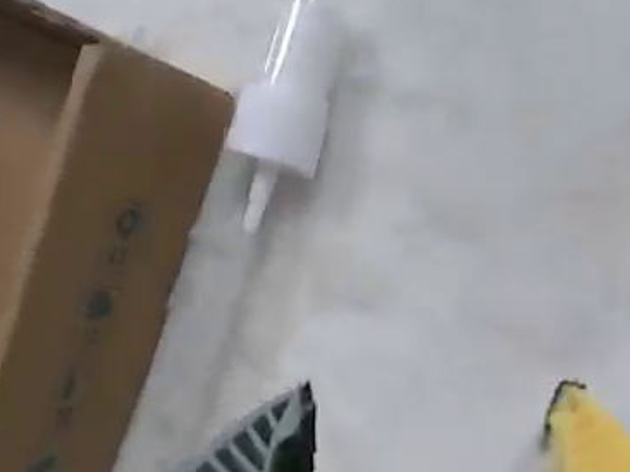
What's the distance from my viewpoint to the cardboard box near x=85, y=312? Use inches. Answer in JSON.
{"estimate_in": 8.0}
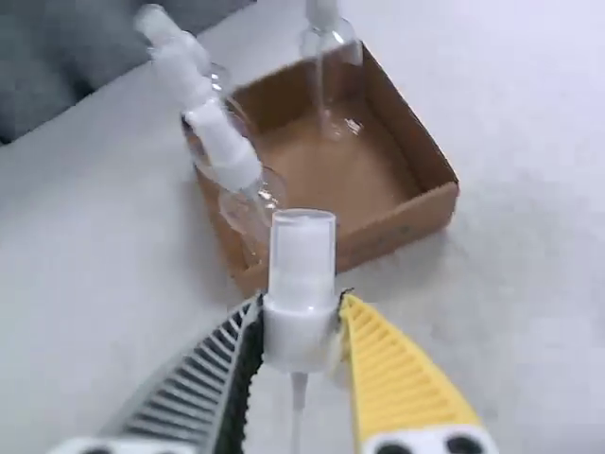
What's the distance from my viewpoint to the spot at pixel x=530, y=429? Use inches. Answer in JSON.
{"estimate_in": 9.4}
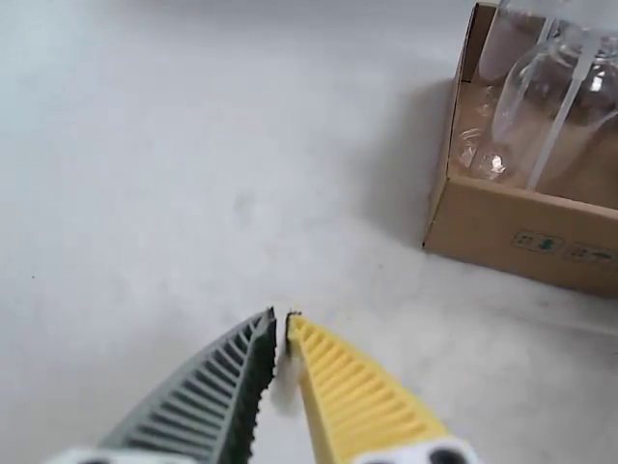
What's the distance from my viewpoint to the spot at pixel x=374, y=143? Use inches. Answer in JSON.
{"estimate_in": 10.4}
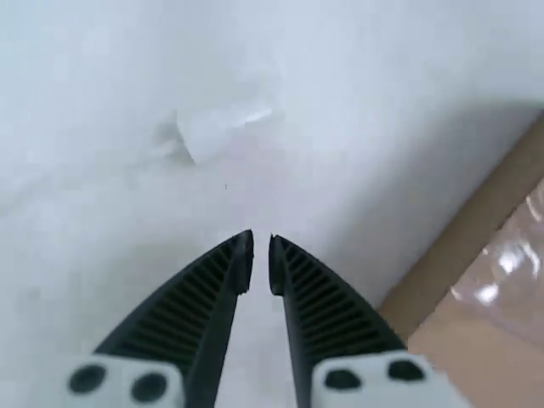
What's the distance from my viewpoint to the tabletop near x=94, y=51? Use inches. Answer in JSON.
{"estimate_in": 7.7}
